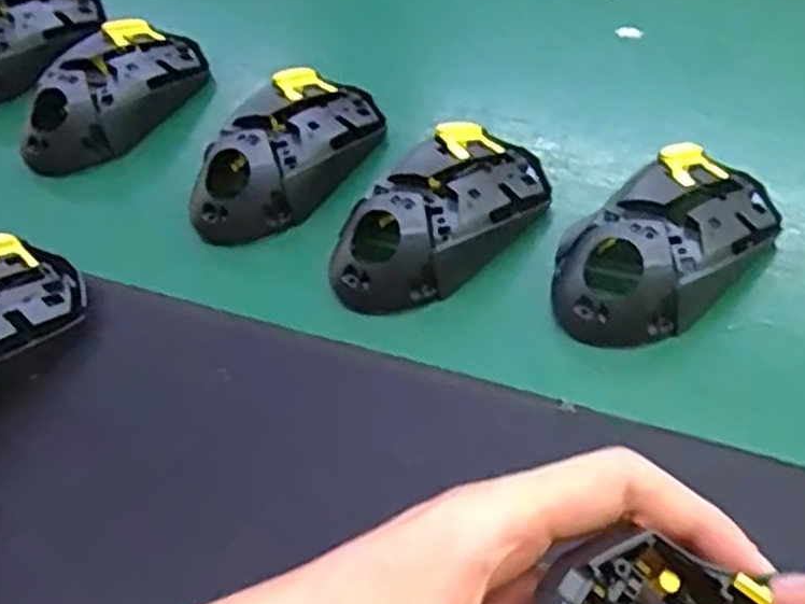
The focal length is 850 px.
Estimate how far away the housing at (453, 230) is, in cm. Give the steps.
Edge pixels: (343, 305), (516, 145)
Physical size ≈ 11.1 cm
Size in the image = sqrt((516 - 343)^2 + (305 - 145)^2) = 236 px
Depth = focal length * physical size / size in the image = 850 * 11.1 / 236 = 40.0 cm
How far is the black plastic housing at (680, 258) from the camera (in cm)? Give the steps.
Edge pixels: (568, 335), (743, 171)
Physical size ≈ 10.8 cm
Size in the image = sqrt((743 - 568)^2 + (335 - 171)^2) = 240 px
Depth = focal length * physical size / size in the image = 850 * 10.8 / 240 = 38.2 cm
